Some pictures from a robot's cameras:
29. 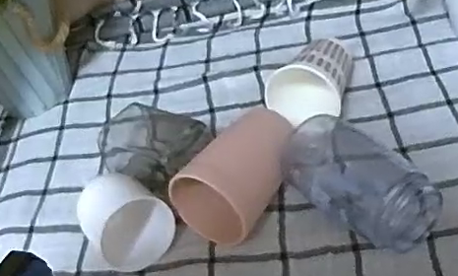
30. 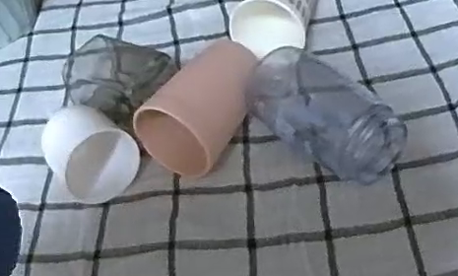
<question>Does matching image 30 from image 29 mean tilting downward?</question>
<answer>Yes</answer>
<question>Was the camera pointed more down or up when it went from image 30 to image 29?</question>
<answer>Up</answer>
